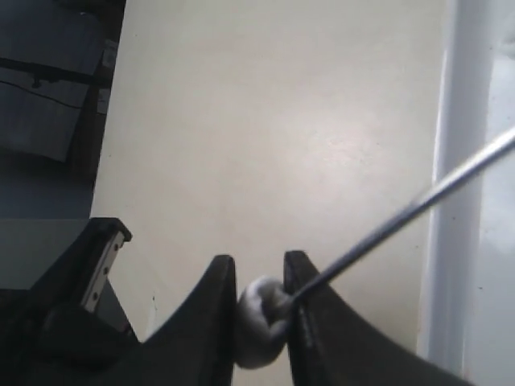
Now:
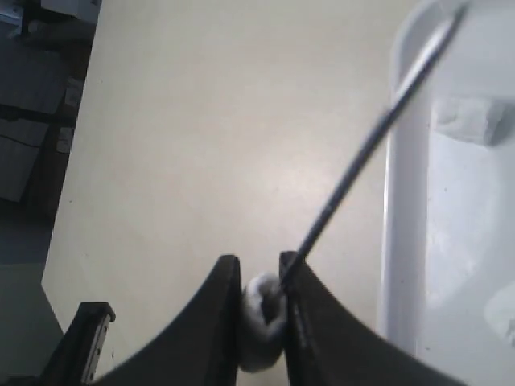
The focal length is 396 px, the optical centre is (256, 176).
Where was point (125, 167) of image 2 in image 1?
[162, 120]
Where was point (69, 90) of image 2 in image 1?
[106, 51]
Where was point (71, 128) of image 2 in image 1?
[108, 89]
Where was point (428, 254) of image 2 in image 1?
[485, 189]
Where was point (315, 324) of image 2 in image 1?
on the gripper
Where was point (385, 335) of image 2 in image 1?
[433, 275]
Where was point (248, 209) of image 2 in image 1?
[285, 154]
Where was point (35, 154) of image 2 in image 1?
[76, 115]
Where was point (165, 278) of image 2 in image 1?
[202, 226]
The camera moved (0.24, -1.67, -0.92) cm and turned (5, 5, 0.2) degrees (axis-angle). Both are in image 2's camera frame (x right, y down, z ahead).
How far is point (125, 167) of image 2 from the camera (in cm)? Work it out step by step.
In image 1: (162, 120)
Lens distortion: small
Corrected for the turn = (162, 120) rotated by (-5, -5, -0.2) degrees = (125, 154)
Disparity in y = 154 − 167 = -13 px
Pixels from centre = 154 − 176 = -22 px
Depth = (focal length × move down − pixels from centre × move ahead) ÷ disparity = (396 × (-1.67) − (-22) × (-0.92)) ÷ (-13) = (-661.32 − 20.24) ÷ (-13) = -681.56 ÷ (-13) = 52.4 cm
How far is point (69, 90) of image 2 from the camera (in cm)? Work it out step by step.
In image 1: (106, 51)
Lens distortion: small
Corrected for the turn = (106, 51) rotated by (-5, -5, -0.2) degrees = (69, 85)
Disparity in y = 85 − 90 = -5 px, too small to triangulate
Depth ≈ 151.2 cm
